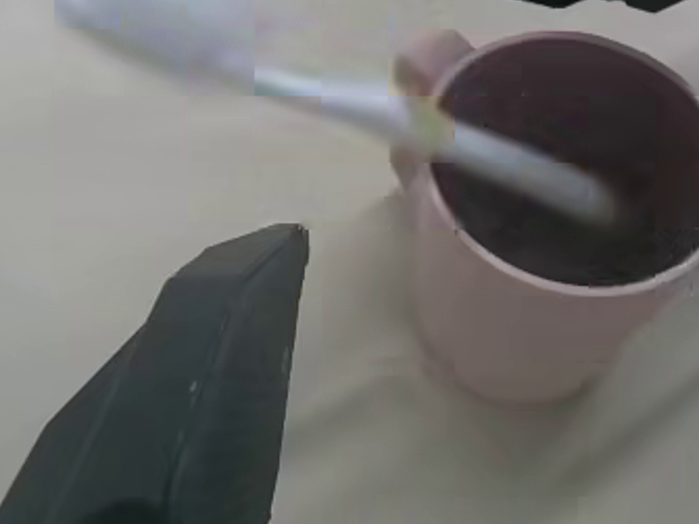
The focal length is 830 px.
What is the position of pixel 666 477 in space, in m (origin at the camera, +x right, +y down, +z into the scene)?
(0.103, 0.070, 0.262)

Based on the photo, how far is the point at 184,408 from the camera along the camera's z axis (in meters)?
0.07

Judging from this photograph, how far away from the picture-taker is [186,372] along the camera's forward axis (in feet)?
0.23

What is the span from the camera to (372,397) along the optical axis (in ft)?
0.90

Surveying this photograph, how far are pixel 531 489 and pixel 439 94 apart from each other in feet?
0.44

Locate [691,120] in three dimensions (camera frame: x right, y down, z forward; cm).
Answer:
(8.8, -3.6, 20.0)

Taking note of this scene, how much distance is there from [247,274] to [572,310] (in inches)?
4.71

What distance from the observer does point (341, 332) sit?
0.28 metres

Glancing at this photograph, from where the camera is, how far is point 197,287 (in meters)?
0.08

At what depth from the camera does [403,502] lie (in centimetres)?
26.1

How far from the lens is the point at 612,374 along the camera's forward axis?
276 mm

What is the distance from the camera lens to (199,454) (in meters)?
0.07

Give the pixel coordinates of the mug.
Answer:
(570, 220)

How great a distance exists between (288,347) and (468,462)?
182mm

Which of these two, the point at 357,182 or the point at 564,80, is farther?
the point at 357,182

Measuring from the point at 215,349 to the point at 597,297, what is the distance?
124 millimetres
